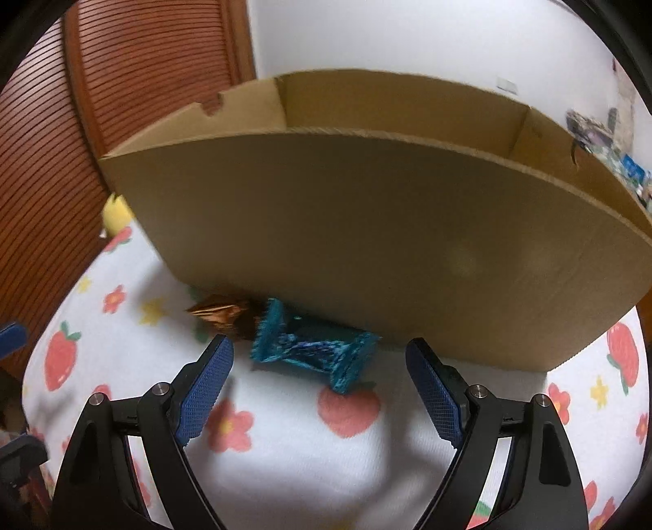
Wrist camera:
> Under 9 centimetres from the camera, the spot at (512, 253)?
Yes
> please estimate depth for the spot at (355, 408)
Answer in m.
0.125 metres
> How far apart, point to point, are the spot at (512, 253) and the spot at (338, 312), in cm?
8.8 centimetres
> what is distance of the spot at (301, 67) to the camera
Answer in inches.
59.4 inches
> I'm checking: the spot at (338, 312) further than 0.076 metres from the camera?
Yes
